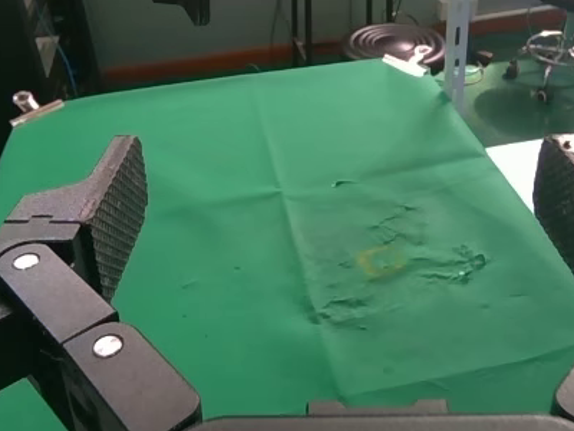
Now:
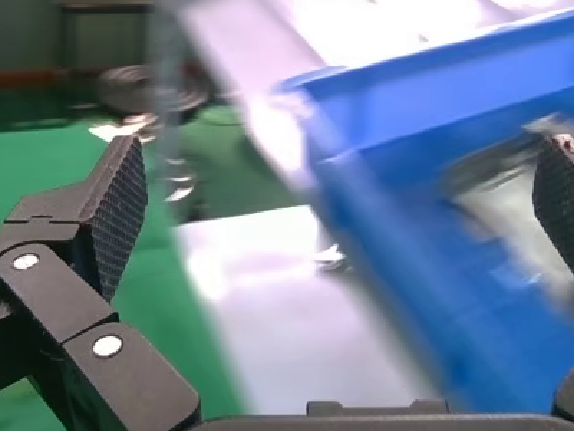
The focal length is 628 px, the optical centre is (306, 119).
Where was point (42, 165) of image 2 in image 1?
[346, 90]
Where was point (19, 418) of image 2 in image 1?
[385, 291]
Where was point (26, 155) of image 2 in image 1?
[330, 83]
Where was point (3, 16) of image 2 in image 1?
out of view
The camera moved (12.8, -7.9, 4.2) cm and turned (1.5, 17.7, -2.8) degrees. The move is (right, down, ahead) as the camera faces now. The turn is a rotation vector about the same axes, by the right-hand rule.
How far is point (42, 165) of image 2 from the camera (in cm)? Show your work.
Match in image 1: (346, 90)
Lens distortion: small
Without the rotation = (346, 90) rotated by (-1.5, -17.7, 2.8) degrees = (150, 103)
Parallax in x = 150 - 42 = 108 px
Pixels from centre = 150 - 306 = -156 px
Depth = (focal length * move right - pixels from centre * move ahead) / parallax = (628 * 12.8 - (-156) * 4.2) / 108 = (8038.4 - (-655.2)) / 108 = 8693.6 / 108 = 80.5 cm
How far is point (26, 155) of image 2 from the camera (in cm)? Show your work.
Match in image 1: (330, 83)
Lens distortion: small
Without the rotation = (330, 83) rotated by (-1.5, -17.7, 2.8) degrees = (133, 95)
Parallax in x = 133 - 26 = 107 px
Pixels from centre = 133 - 306 = -173 px
Depth = (focal length * move right - pixels from centre * move ahead) / parallax = (628 * 12.8 - (-173) * 4.2) / 107 = (8038.4 - (-726.6)) / 107 = 8765 / 107 = 81.9 cm
